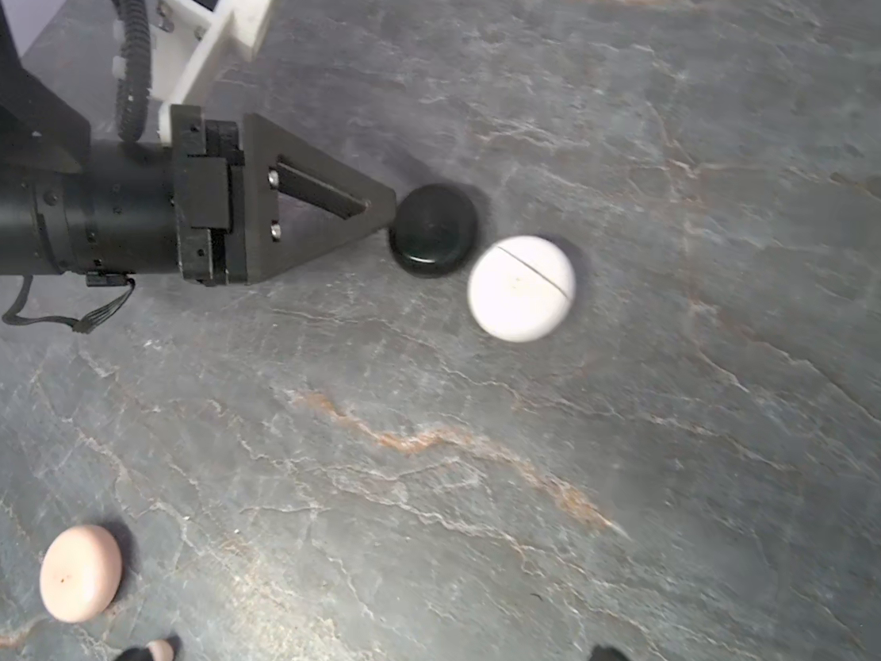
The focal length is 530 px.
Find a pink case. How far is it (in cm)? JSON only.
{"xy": [82, 573], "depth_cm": 29.8}
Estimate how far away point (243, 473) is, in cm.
30.1
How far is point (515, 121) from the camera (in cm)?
30.0
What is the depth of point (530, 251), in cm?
25.8
